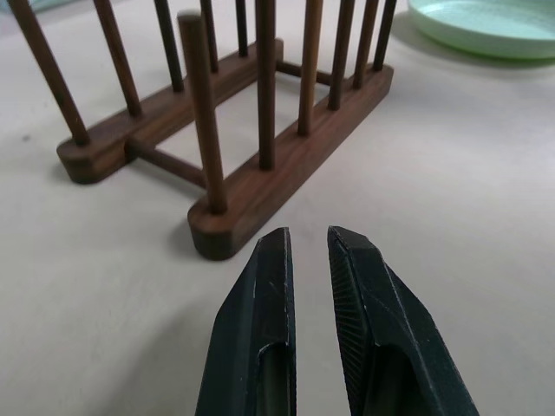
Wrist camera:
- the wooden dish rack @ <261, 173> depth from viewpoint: 17.2 cm
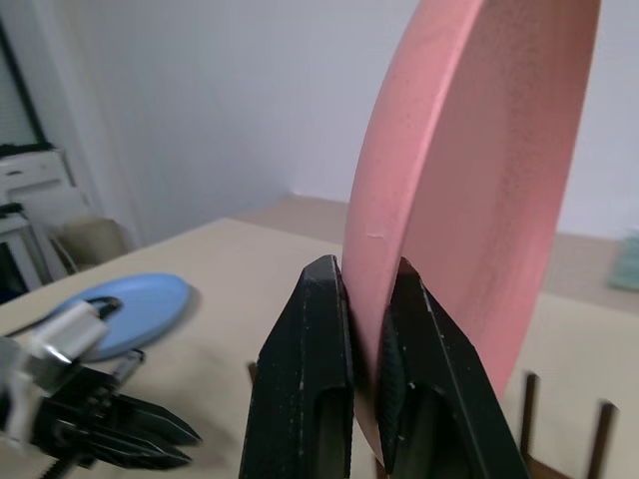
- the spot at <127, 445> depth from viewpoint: 25.7 cm
